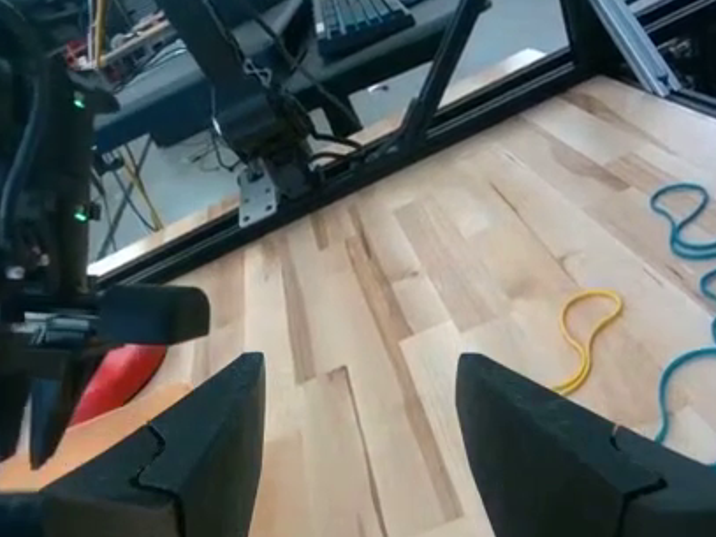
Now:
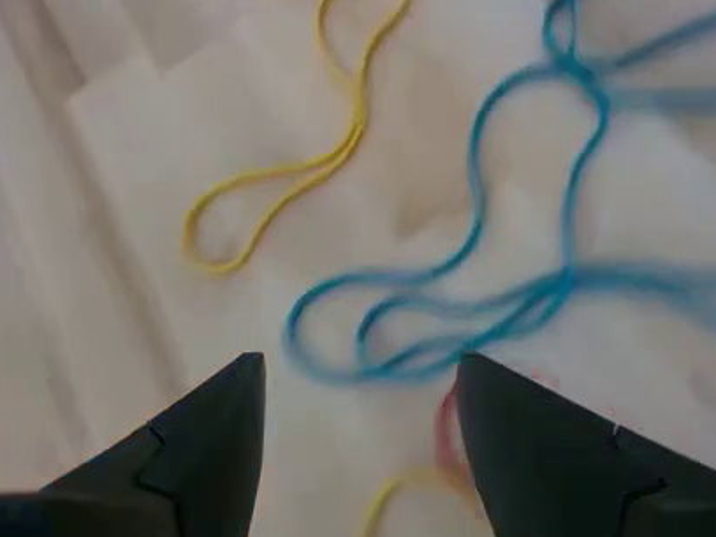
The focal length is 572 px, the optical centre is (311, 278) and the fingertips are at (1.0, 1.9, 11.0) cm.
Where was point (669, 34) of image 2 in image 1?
out of view
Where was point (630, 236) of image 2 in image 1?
out of view
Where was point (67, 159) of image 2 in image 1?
[396, 372]
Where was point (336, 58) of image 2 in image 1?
[573, 335]
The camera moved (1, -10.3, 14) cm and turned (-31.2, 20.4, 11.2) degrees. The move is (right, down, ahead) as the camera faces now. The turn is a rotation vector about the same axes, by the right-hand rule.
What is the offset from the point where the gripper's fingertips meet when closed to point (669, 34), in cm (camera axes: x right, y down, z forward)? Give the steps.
In image 1: out of view, so can't triangulate
Depth ≈ 18.6 cm
Right of the camera ≈ 11.8 cm
Down from the camera ≈ -8.0 cm
Offset = (right, down, depth) - fingertips = (11.8, -8.0, 18.6) - (1.0, 1.9, 11.0) = (10.8, -9.9, 7.6) cm
Between the fingers? no
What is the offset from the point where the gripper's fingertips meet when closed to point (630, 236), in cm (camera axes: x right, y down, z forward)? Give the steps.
In image 1: out of view, so can't triangulate
Depth ≈ 17.1 cm
Right of the camera = (x - centre x) · depth / focal length = (630 - 311) · 17.1 / 572 = 9.5 cm
Down from the camera = (y - centre y) · depth / focal length = (236 - 278) · 17.1 / 572 = -1.3 cm
Offset = (right, down, depth) - fingertips = (9.5, -1.3, 17.1) - (1.0, 1.9, 11.0) = (8.5, -3.2, 6.1) cm
Between the fingers? no
